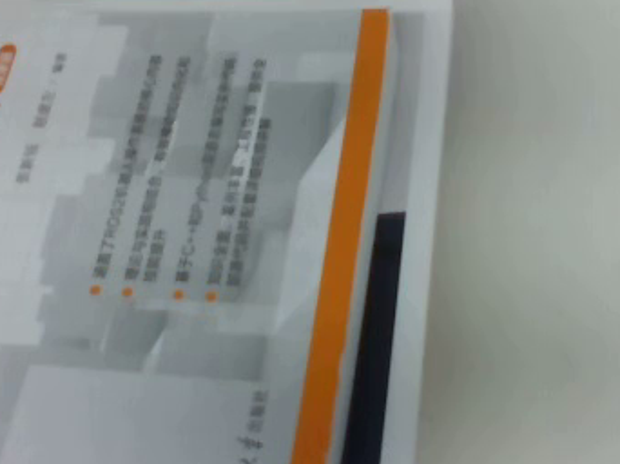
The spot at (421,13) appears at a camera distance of 0.317 metres.
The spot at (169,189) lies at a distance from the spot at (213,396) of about 0.062 metres.
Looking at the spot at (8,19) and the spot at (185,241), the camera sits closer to the spot at (185,241).
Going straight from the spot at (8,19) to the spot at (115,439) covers 0.143 metres.
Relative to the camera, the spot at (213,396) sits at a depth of 0.253 metres.
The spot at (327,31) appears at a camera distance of 0.309 metres.
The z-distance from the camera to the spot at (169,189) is 0.288 metres.
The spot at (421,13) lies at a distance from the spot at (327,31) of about 0.029 metres.
